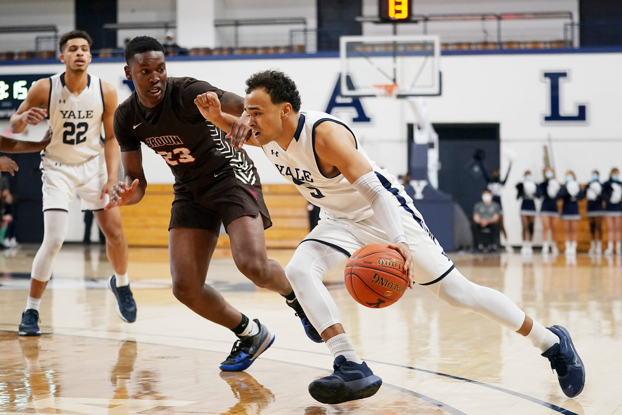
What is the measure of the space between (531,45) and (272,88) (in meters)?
15.5

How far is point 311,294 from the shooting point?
3295 millimetres

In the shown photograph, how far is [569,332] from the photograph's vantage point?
536 cm

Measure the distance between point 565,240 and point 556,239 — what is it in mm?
688

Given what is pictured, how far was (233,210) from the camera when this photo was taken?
156 inches

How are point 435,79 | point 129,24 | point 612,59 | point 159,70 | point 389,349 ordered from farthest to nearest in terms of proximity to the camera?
point 129,24, point 612,59, point 435,79, point 389,349, point 159,70

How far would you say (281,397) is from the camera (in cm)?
342

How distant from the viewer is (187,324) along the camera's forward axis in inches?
226

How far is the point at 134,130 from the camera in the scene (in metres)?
4.00

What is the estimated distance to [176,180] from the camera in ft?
14.1

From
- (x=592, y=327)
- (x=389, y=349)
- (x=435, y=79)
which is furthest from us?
(x=435, y=79)

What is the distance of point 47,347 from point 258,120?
8.05 feet

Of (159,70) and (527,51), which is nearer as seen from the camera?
(159,70)

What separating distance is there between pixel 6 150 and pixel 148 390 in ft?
8.67

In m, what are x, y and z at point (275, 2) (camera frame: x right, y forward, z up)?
(-1.02, 19.39, 5.86)

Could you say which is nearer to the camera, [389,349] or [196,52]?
[389,349]

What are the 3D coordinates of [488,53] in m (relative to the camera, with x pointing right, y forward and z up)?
(4.43, 16.91, 3.85)

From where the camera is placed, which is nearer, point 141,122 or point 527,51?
point 141,122

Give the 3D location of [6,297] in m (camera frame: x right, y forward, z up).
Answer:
(-3.26, 7.25, -0.96)

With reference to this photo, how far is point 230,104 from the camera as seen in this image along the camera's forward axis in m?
3.72

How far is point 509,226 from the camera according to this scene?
56.1 ft

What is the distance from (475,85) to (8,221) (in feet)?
39.2

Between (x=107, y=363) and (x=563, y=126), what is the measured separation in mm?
14982
